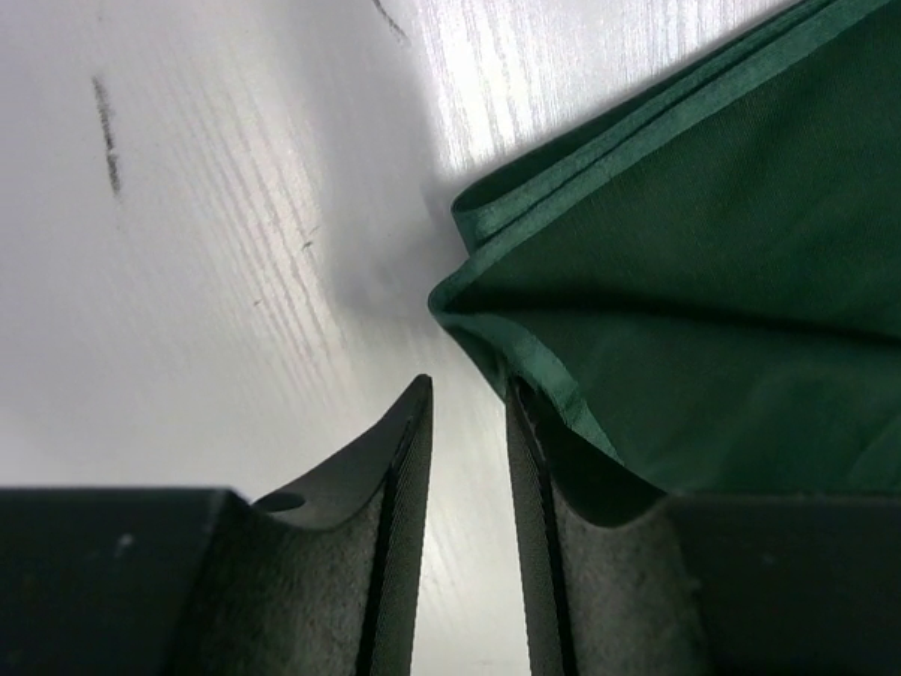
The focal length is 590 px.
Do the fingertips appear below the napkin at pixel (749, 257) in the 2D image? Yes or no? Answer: Yes.
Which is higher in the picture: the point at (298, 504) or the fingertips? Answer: In the picture, the fingertips appear higher than the point at (298, 504).
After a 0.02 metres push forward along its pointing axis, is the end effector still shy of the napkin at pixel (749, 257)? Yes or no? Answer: yes
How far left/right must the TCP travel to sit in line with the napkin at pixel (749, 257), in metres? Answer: 0.08 metres right, approximately.
